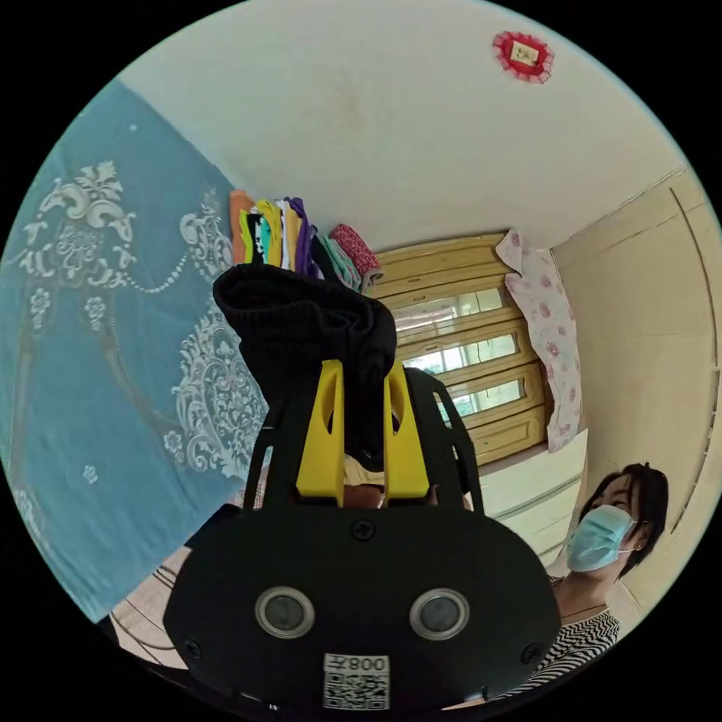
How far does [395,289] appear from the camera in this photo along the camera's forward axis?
182.7cm

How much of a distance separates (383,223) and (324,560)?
5.902 ft

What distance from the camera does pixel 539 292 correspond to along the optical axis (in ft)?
5.681

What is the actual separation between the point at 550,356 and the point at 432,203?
1.712 meters

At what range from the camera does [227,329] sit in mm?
628

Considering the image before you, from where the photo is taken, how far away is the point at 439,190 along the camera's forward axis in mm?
1158

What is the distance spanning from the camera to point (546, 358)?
157.6 cm

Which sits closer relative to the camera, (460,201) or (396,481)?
(396,481)

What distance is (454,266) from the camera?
1.813 m

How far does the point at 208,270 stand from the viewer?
1.861ft

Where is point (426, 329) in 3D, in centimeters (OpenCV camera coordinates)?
(58.2, -28.4, 186.6)

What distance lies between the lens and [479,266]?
1801mm

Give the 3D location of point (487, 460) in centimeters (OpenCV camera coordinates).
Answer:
(127.0, 98.9, 179.5)

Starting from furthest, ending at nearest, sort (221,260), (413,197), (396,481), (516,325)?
1. (516,325)
2. (413,197)
3. (221,260)
4. (396,481)

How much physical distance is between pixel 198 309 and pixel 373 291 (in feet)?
4.935

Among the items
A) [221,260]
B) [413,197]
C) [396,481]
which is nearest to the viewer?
[396,481]

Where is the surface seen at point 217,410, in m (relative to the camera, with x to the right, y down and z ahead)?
(-0.399, 0.133, 0.511)

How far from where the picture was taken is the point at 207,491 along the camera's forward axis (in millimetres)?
375

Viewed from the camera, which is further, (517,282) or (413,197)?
(517,282)

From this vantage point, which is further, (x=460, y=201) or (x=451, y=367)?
(x=451, y=367)

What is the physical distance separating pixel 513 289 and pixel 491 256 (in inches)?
15.79

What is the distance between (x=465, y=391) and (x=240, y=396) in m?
1.824

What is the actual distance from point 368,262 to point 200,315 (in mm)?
1009
